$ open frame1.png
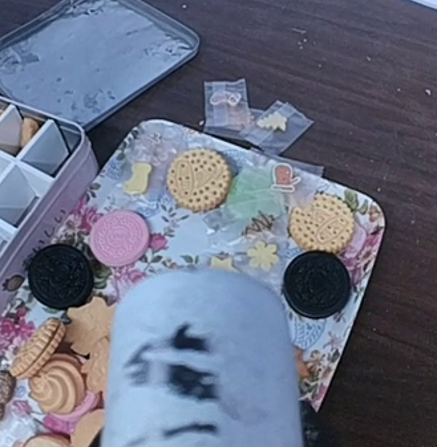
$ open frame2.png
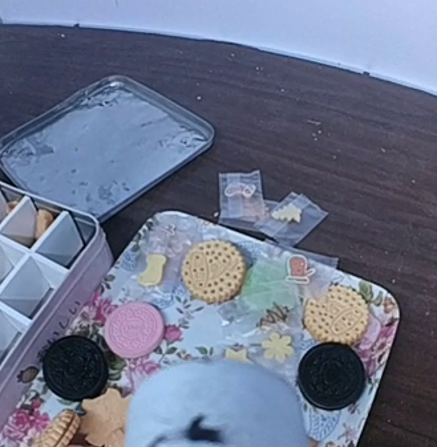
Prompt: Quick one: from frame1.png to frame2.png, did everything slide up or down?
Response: Down.

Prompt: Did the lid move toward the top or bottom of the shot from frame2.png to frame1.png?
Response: Top.

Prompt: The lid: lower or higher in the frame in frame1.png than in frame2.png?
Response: Higher.

